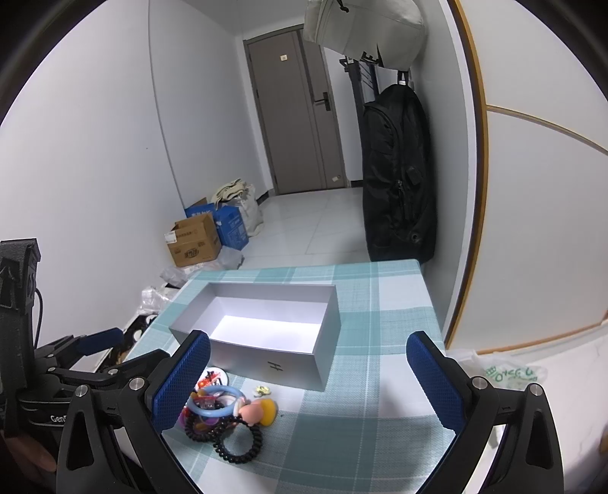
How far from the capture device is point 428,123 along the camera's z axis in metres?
0.40

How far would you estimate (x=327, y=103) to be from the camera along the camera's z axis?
201.0 centimetres

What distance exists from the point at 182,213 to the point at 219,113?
1040mm

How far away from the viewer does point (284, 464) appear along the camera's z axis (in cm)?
14.4

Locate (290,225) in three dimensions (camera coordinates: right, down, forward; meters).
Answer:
(-0.143, -0.288, 1.775)

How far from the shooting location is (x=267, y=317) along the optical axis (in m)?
0.31

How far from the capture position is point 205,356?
9.3cm

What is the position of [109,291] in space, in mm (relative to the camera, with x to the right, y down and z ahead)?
(-943, 132, 797)

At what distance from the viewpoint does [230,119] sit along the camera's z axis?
1.81 m

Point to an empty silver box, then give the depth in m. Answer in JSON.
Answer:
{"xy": [293, 368], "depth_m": 0.195}

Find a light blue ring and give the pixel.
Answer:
(213,407)

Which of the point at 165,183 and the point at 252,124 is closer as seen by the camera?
the point at 165,183

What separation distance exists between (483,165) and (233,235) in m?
1.40

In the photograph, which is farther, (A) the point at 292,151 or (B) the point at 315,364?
(A) the point at 292,151

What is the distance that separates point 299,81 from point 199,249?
2.05 metres

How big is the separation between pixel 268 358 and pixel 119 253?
1125 mm

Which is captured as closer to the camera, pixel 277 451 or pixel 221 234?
pixel 277 451

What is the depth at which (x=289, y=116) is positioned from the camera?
2.17m

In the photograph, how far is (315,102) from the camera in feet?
6.65
